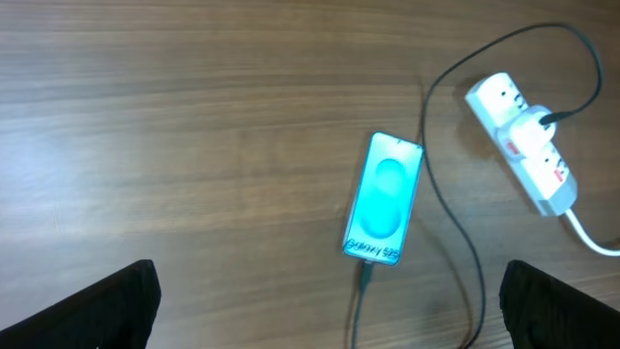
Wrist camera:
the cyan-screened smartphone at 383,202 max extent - 0.146 m
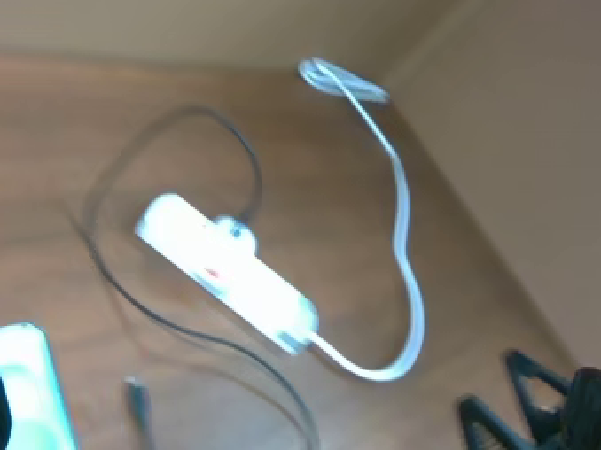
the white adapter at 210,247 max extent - 0.212 m
